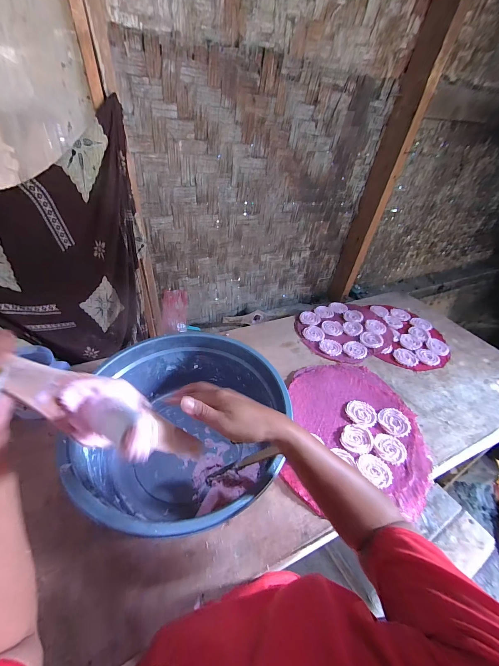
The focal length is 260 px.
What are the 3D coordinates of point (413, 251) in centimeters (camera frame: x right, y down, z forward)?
(83.7, -41.8, 134.3)

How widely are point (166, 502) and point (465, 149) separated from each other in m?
1.544

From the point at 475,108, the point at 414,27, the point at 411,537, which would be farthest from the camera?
the point at 475,108

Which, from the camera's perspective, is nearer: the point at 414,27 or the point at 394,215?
the point at 414,27

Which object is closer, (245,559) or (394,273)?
(245,559)

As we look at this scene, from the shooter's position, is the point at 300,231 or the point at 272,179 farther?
the point at 300,231

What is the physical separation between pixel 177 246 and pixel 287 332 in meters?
0.487

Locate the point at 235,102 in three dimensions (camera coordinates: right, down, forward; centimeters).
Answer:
(-3.5, -58.9, 68.4)

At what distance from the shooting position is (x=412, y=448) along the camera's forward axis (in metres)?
0.638

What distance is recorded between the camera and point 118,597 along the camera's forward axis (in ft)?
1.379

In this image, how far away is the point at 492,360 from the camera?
0.895 meters

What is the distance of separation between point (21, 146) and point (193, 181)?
379 mm

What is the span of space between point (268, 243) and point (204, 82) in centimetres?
48.8

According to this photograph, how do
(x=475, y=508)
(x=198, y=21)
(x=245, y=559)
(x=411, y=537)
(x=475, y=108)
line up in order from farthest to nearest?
(x=475, y=508)
(x=475, y=108)
(x=198, y=21)
(x=245, y=559)
(x=411, y=537)

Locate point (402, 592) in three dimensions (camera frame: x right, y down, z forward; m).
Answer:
(0.146, 0.247, 0.246)

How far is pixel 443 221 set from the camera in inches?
50.14

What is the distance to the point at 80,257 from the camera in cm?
64.5

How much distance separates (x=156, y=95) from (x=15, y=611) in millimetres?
889

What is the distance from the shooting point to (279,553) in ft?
1.564

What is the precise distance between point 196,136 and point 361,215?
0.664m

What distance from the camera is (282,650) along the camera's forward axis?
0.234 meters

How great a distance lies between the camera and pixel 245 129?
73.2 centimetres

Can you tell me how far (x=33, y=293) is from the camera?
641mm
